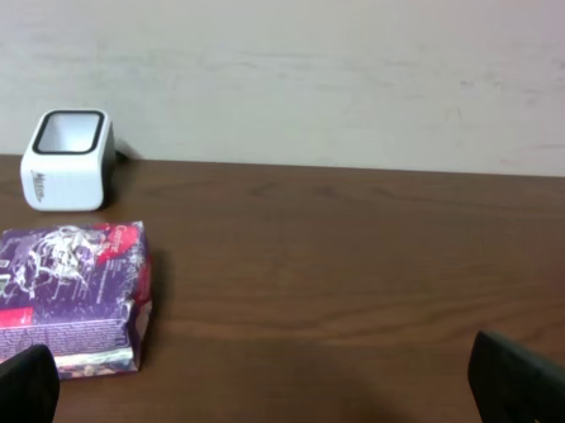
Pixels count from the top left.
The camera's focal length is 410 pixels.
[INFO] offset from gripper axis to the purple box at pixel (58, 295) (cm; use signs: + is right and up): [-12.9, -8.2]
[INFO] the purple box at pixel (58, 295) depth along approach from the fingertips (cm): 15.3
